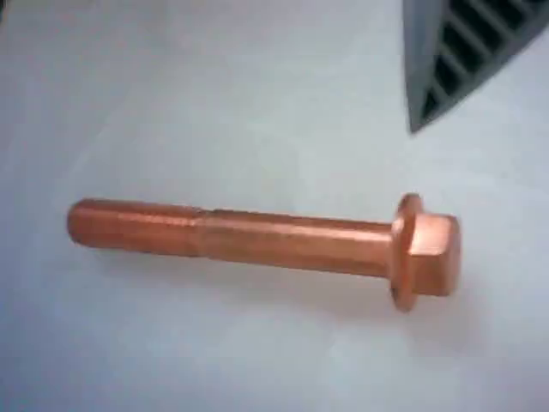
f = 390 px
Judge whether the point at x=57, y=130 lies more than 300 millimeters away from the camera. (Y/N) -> N
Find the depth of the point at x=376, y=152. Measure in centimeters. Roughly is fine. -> 16 centimeters
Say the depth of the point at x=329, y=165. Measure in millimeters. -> 168 millimeters
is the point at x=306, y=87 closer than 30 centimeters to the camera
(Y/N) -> Y
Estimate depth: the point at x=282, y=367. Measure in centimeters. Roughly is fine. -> 21 centimeters
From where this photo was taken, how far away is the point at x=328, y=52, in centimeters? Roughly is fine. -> 15 centimeters
